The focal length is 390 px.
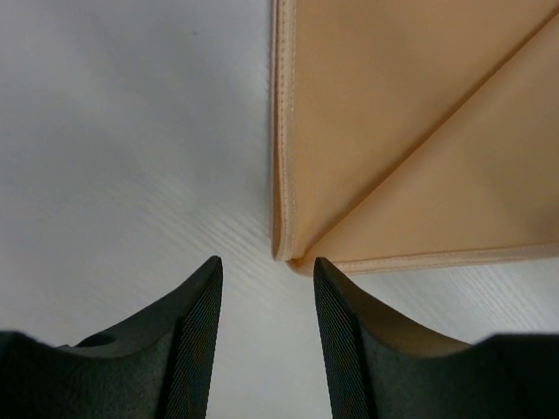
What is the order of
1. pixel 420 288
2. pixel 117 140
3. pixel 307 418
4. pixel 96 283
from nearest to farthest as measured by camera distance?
pixel 117 140 → pixel 96 283 → pixel 420 288 → pixel 307 418

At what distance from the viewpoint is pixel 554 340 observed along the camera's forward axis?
0.034 metres

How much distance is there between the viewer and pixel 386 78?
17.1 cm

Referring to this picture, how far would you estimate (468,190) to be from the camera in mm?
193

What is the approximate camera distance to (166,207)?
18.3 cm

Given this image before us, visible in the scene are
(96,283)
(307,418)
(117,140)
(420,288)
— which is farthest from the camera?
(307,418)

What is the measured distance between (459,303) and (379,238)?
70 millimetres

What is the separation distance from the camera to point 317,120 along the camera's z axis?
0.174m

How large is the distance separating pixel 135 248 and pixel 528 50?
0.201 metres

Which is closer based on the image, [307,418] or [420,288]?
[420,288]

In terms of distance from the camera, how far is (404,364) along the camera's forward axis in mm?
49

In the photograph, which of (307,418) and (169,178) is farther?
(307,418)

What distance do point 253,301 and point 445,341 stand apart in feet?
0.471

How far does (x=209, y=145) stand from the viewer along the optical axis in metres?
0.175

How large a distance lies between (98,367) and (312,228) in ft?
0.497

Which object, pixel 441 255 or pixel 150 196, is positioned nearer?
pixel 150 196

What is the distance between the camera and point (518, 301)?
0.225 metres

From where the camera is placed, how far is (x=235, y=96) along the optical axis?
0.169m

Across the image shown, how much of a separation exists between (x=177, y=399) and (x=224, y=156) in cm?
11.8

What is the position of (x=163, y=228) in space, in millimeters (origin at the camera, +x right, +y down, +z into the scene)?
(-56, 9, 187)

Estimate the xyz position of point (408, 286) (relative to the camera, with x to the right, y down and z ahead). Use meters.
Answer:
(0.071, 0.043, 0.213)

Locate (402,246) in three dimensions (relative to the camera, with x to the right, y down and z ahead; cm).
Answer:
(6.4, 1.9, 20.1)

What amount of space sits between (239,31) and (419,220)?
12.3 cm
